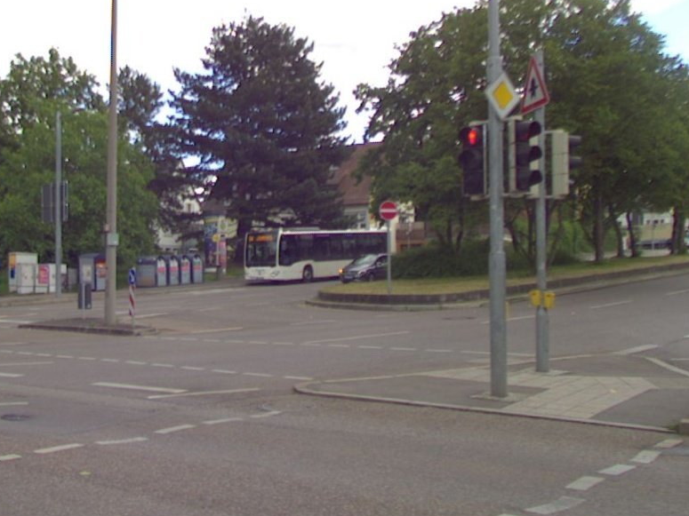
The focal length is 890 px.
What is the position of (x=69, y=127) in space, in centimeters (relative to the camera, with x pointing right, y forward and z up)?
(-1487, 4664, 699)

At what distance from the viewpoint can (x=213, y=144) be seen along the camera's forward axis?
2316 inches

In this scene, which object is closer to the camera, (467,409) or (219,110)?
(467,409)

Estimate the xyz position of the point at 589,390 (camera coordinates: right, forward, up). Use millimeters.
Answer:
(2569, 10340, -1395)

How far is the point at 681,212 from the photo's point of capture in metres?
56.5

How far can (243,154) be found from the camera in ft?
216

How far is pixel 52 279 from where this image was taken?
141 ft

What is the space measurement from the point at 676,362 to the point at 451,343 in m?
3.86

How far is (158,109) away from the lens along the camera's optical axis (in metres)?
71.9

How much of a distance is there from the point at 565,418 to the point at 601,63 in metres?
27.2

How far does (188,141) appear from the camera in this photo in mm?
67307

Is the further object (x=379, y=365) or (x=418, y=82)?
(x=418, y=82)

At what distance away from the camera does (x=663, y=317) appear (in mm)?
19988

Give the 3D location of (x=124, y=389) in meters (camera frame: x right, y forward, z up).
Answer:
(-2.66, 10.54, -1.56)

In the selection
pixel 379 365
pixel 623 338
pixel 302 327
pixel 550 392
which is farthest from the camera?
pixel 302 327

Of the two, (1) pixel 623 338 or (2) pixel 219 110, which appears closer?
(1) pixel 623 338

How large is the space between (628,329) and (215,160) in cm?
4626

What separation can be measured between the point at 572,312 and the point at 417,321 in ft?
12.3

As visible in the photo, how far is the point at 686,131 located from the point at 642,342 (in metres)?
25.0

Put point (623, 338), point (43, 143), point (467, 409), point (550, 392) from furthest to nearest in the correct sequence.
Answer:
point (43, 143) → point (623, 338) → point (550, 392) → point (467, 409)

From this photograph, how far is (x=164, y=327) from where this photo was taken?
2163 cm

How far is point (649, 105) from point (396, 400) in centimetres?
2642

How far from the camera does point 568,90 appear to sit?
34.7 meters
